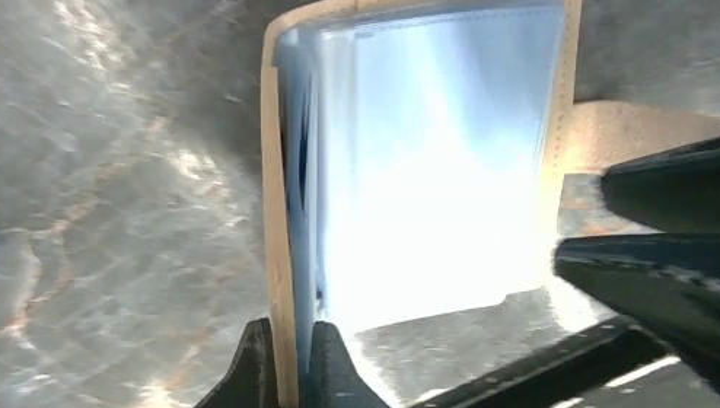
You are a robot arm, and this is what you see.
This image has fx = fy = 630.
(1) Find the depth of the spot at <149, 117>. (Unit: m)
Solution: Its depth is about 0.163 metres.
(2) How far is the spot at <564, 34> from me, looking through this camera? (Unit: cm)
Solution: About 16.8 centimetres from the camera.
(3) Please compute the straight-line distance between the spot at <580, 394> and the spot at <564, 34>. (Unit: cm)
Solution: Roughly 14.9 centimetres.
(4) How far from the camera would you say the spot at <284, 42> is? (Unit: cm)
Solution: 15.1 centimetres from the camera.
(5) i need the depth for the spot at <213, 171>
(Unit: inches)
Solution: The camera is 6.8 inches from the spot at <213, 171>.
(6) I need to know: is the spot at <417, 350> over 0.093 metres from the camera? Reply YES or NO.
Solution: YES
